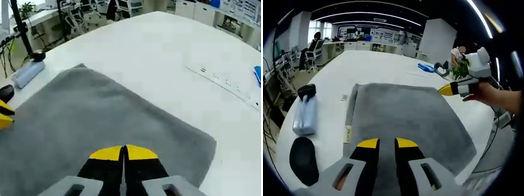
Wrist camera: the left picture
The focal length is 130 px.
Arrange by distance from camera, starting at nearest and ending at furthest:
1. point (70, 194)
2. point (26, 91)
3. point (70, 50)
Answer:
1. point (70, 194)
2. point (26, 91)
3. point (70, 50)

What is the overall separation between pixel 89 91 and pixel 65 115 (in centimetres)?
7.4

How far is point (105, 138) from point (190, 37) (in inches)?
20.12

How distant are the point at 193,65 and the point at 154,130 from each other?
23.7 centimetres

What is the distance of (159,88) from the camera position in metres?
0.273

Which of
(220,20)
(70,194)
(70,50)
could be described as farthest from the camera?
(220,20)

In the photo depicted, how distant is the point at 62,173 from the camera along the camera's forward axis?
0.154m

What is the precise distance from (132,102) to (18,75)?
333 millimetres

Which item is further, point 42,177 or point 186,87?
point 186,87

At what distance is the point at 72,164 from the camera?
6.51 inches

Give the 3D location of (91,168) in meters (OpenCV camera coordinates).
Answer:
(-0.023, 0.045, 0.071)

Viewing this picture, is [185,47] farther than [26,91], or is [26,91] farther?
[185,47]

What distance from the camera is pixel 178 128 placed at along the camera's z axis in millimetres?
211

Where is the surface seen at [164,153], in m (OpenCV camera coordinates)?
(0.054, 0.085, 0.182)

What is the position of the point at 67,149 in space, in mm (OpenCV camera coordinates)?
(-100, 86, 183)

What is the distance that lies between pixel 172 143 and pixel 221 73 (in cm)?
27.6

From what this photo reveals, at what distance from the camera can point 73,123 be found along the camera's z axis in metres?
0.216

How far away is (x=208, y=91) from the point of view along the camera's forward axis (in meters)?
0.265

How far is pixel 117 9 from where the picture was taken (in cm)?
243.1

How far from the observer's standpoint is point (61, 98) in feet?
0.836

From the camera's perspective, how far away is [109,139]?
0.199 metres

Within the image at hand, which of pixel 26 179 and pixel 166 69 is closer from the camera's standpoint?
pixel 26 179

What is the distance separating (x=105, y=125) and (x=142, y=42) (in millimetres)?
333
